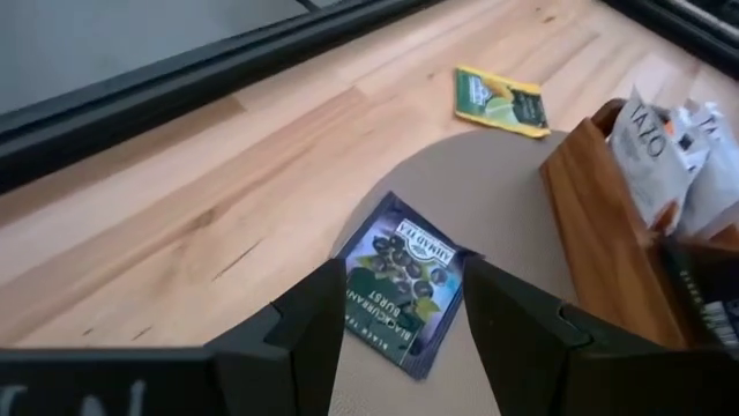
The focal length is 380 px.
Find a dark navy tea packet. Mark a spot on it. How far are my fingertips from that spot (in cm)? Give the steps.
Where the fingertips would meet: at (407, 276), depth: about 11.0 cm
Dark navy tea packet: at (402, 294), depth: about 18.3 cm
Forward = object depth - fingertip depth = 18.3 - 11.0 = 7.3 cm
Right of the fingertips: about 0.4 cm
Down from the fingertips: about 2.1 cm
Distance = sqrt(forward^2 + right^2 + down^2) = sqrt(7.3^2 + 0.4^2 + 2.1^2) = 7.6 cm
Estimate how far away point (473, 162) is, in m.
0.253
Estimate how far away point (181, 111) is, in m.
0.214
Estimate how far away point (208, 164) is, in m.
0.201
